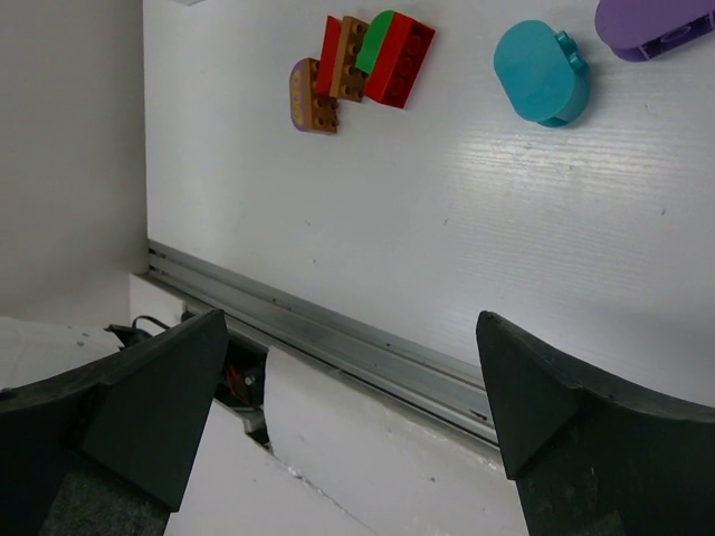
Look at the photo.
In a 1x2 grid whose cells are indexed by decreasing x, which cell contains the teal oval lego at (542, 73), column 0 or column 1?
column 0
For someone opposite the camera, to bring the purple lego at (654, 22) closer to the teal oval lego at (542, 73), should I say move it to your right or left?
right
